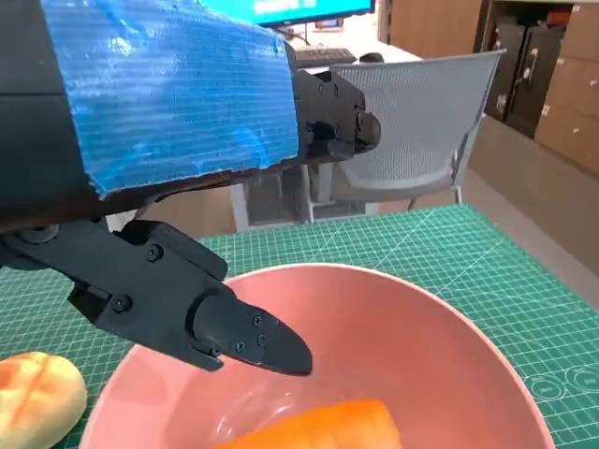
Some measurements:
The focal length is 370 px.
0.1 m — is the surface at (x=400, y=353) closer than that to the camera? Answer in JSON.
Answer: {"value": false}
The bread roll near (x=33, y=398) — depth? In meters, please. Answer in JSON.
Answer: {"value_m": 0.233}
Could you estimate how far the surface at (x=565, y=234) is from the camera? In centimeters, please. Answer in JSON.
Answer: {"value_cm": 159.2}
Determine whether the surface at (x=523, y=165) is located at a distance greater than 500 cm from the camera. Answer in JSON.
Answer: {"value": false}
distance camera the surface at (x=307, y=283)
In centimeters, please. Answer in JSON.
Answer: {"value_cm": 24.7}
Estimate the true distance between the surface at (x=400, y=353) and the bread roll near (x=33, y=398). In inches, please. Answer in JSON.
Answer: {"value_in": 9.3}
